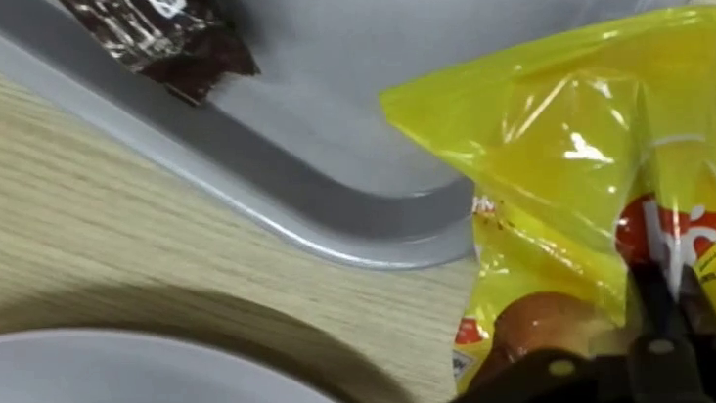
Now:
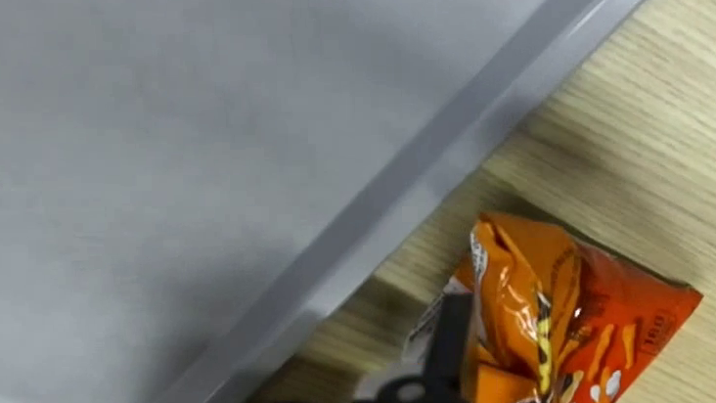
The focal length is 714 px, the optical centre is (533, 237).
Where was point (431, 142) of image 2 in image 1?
out of view
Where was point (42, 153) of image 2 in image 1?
out of view
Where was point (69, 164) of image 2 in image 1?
out of view
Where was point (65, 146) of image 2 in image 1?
out of view
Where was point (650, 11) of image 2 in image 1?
out of view
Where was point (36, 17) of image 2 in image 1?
out of view
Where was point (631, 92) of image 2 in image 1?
out of view
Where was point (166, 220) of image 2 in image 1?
out of view
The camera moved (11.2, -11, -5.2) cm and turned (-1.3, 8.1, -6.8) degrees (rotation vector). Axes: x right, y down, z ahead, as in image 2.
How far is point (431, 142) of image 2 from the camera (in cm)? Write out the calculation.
Match in image 1: out of view, so can't triangulate
Estimated depth ≈ 24.0 cm
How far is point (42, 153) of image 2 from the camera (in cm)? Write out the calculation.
Match in image 1: out of view, so can't triangulate
Estimated depth ≈ 23.3 cm
